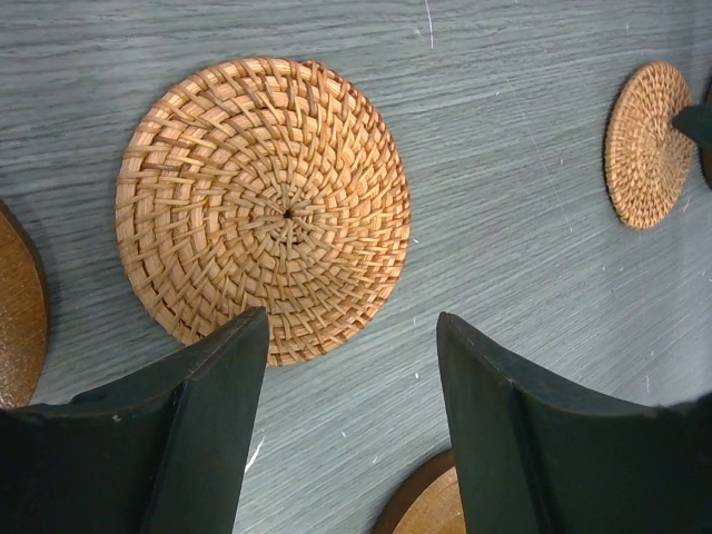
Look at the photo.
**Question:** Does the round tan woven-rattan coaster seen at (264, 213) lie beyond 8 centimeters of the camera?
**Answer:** yes

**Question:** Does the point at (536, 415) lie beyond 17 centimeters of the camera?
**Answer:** no

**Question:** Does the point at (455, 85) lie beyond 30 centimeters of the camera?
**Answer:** no

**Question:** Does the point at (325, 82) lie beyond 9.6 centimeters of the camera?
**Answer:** yes

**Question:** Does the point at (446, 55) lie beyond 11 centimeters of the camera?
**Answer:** yes

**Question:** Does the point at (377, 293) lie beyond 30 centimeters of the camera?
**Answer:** no

